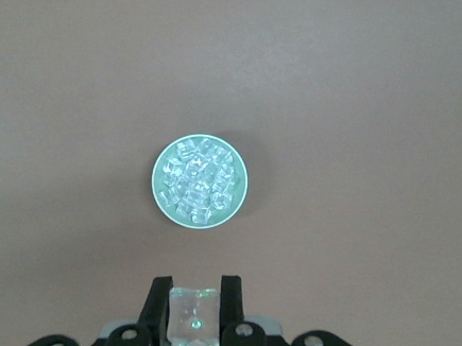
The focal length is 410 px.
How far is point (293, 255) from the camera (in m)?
0.641
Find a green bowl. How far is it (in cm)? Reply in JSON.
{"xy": [224, 215], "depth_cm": 58.0}
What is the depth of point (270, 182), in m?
0.627
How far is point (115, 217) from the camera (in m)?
0.627
